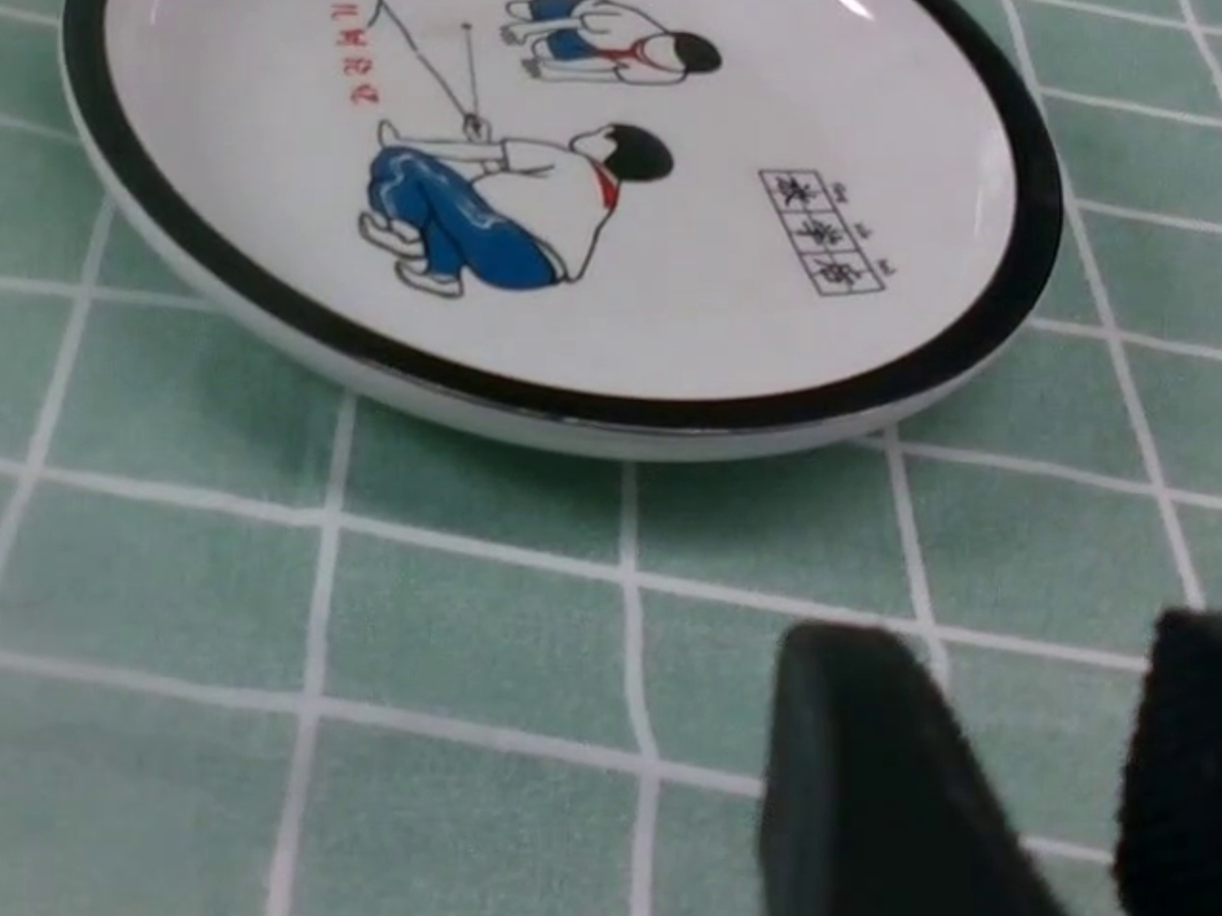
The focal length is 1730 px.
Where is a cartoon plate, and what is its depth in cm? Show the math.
Position in the image: (245, 71)
Endpoints: (64, 10), (1054, 258)
Span in pixels = sqrt((1054 - 64)^2 + (258 - 10)^2) = 1021 px
True span ≈ 18.8 cm
Distance = focal length * true span / span in pixels = 1730 * 18.8 / 1021 = 31.9 cm
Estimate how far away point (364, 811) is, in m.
0.236
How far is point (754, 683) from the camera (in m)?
0.262
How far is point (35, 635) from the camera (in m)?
0.248
